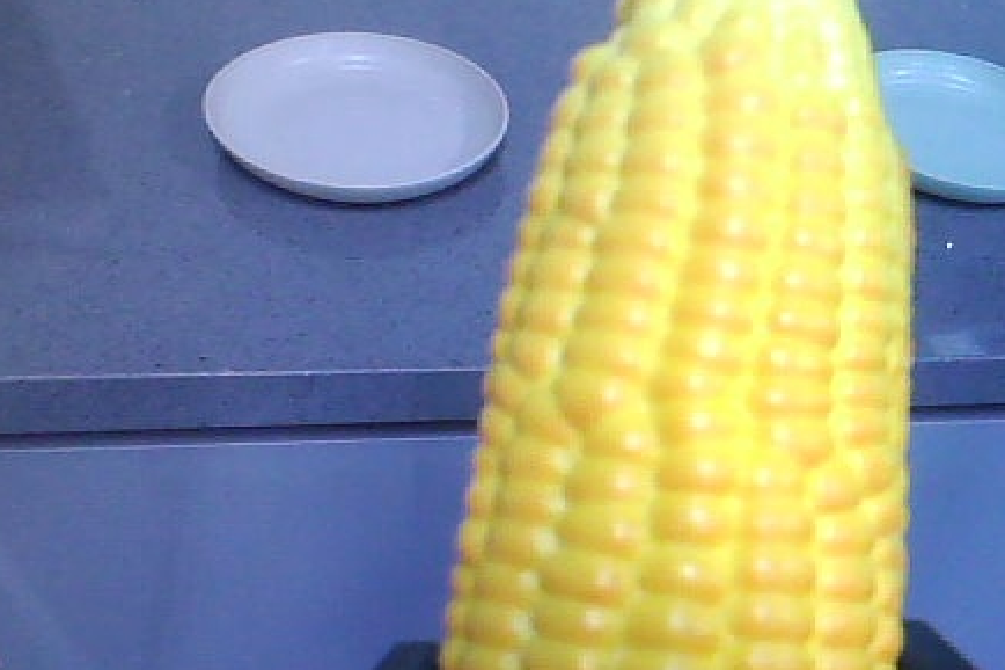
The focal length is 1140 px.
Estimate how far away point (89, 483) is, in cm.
64.2
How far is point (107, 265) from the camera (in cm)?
65.9
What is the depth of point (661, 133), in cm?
10.1
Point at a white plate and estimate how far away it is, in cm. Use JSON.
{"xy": [332, 114], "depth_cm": 79.3}
